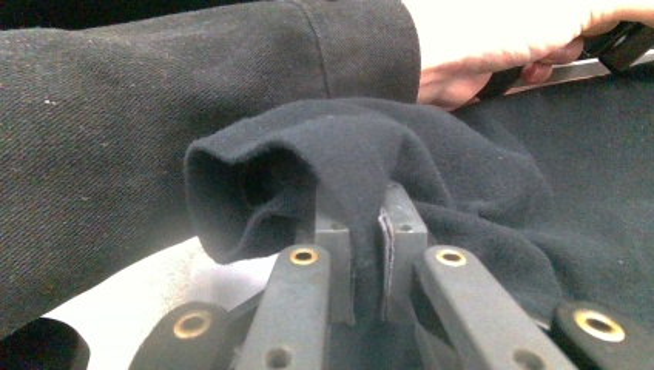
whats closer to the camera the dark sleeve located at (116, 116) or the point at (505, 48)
the dark sleeve located at (116, 116)
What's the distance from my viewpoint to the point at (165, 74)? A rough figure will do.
11 cm
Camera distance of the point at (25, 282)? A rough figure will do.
10 cm
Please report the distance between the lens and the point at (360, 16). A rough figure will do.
14 cm
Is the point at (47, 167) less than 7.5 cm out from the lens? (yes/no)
no
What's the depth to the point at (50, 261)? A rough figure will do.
10 cm
